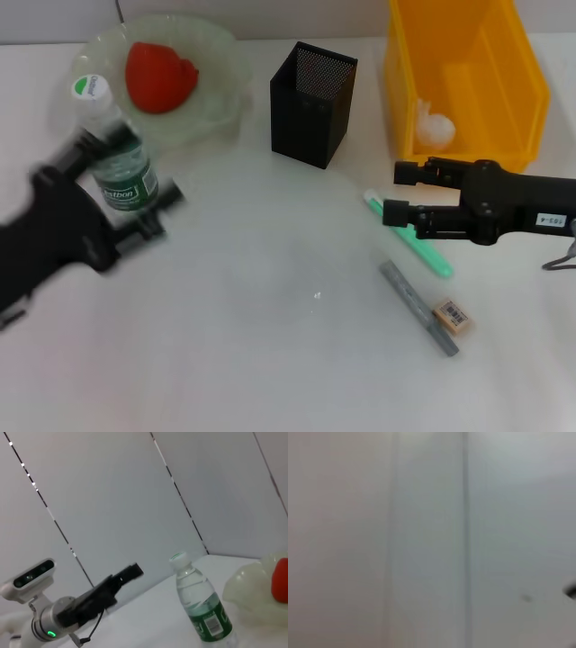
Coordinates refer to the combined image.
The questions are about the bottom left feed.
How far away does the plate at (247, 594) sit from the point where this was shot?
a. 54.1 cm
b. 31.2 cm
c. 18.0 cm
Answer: a
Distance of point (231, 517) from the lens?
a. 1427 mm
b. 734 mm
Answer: b
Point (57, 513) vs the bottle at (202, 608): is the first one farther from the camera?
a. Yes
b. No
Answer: a
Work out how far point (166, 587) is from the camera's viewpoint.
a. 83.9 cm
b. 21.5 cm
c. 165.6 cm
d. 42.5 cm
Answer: a
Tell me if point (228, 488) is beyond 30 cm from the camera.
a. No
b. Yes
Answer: b
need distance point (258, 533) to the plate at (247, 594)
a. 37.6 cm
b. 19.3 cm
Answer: b
